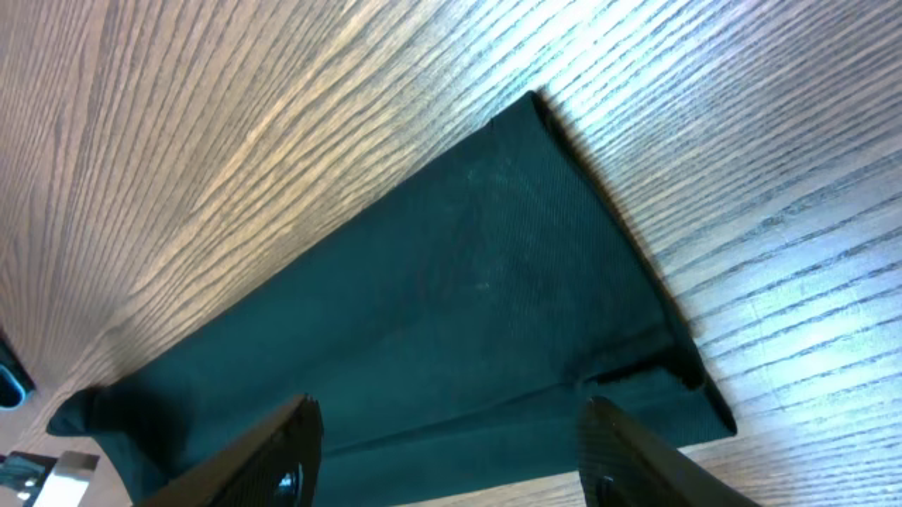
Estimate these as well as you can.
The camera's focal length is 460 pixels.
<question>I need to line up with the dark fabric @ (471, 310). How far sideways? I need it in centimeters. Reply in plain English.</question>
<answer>The left-right offset of the dark fabric @ (471, 310) with respect to the end effector is 1.1 centimeters right.</answer>
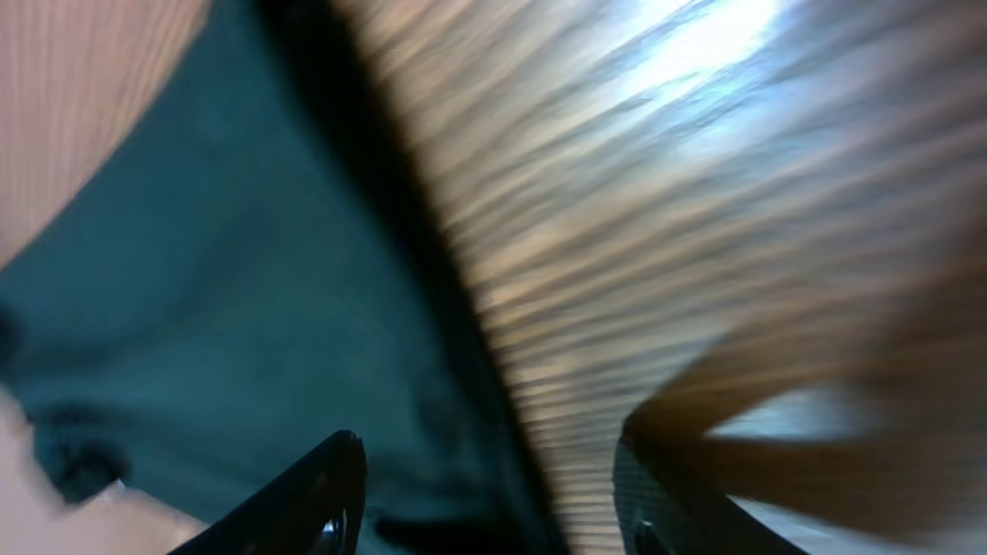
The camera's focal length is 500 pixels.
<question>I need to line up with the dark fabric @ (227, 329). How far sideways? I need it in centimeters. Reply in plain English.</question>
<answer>The left-right offset of the dark fabric @ (227, 329) with respect to the end effector is 8.4 centimeters left.</answer>
